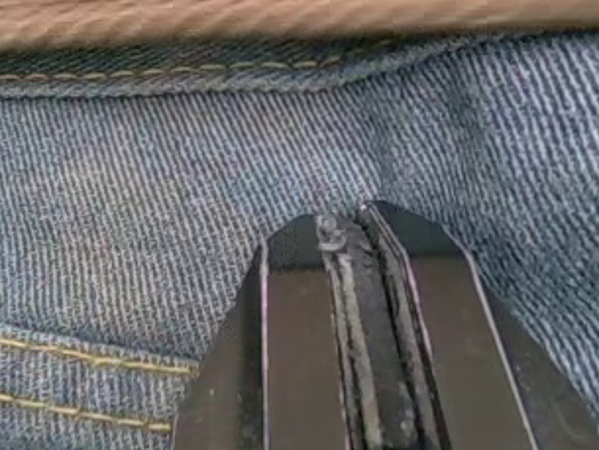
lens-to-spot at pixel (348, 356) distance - 0.07 m
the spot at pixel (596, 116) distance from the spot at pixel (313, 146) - 0.03 m
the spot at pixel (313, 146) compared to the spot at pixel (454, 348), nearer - the spot at pixel (454, 348)
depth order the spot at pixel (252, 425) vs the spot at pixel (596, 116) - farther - the spot at pixel (596, 116)
